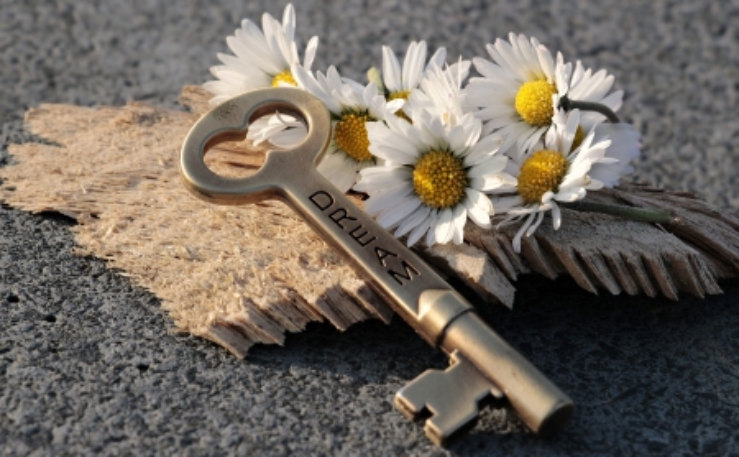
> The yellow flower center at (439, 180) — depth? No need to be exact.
It's 8 inches away.
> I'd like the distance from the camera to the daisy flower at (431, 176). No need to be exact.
It's about 8 inches away.
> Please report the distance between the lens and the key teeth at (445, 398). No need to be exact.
Somewhere near 7 inches.
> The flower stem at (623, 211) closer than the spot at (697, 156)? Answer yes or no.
Yes
